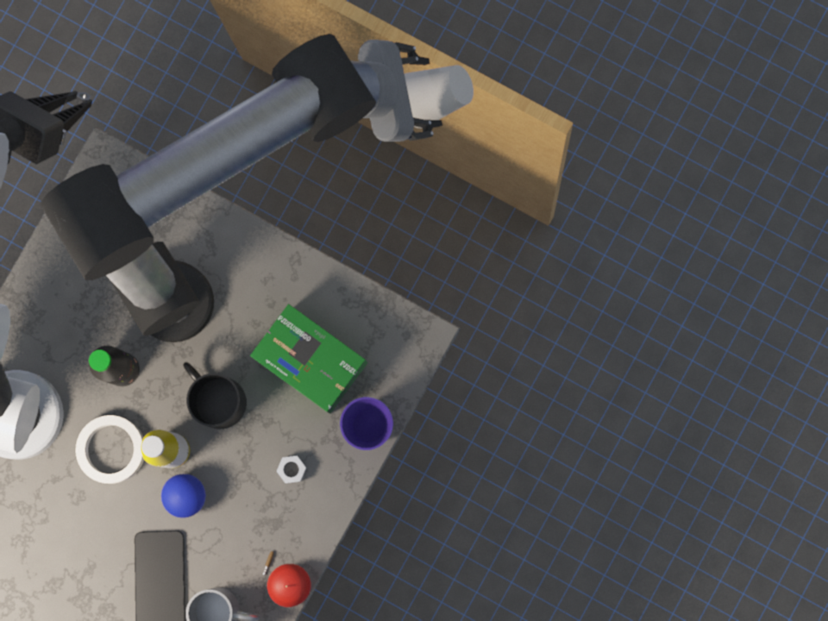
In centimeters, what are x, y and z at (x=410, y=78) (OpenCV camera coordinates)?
(-0.4, -32.0, 255.2)

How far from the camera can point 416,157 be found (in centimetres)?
354.3

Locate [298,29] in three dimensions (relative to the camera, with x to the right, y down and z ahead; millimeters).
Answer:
(-186, -455, 2993)

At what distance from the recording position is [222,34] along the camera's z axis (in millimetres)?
3585

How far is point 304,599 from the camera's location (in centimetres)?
276.5

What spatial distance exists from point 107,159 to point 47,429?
16.98 inches

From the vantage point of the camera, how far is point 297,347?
2.780 meters

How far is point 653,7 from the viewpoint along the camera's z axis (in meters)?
3.555

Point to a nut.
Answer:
(283, 466)

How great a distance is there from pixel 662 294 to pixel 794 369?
0.283 metres

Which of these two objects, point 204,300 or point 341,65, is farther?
point 204,300

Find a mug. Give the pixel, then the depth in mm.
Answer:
[215,399], 2834 mm

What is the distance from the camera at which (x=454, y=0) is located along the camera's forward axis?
3573 millimetres

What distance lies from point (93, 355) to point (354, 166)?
3.262ft

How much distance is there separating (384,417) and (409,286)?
738mm

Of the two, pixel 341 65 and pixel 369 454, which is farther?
pixel 369 454

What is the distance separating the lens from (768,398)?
3.464 meters

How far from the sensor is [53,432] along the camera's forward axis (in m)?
2.811

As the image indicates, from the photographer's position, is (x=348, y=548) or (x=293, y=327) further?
(x=348, y=548)
